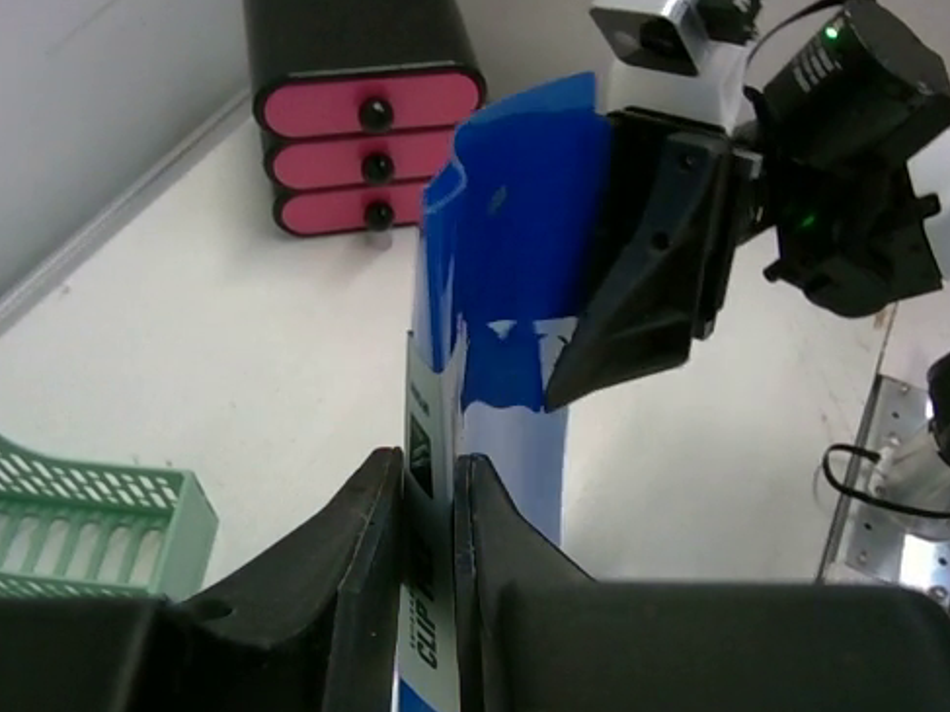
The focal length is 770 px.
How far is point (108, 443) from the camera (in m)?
0.616
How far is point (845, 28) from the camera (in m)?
0.313
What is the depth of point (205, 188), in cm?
78.2
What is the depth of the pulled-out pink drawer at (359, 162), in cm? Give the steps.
Actual size ≈ 4.4 cm
Edge pixels: (358, 137), (361, 183)
Size in pixels = √((361 - 358)² + (183 - 137)²) = 46 px
Distance from the camera = focal length · actual size / size in pixels = 770 · 4.4 / 46 = 73.7 cm
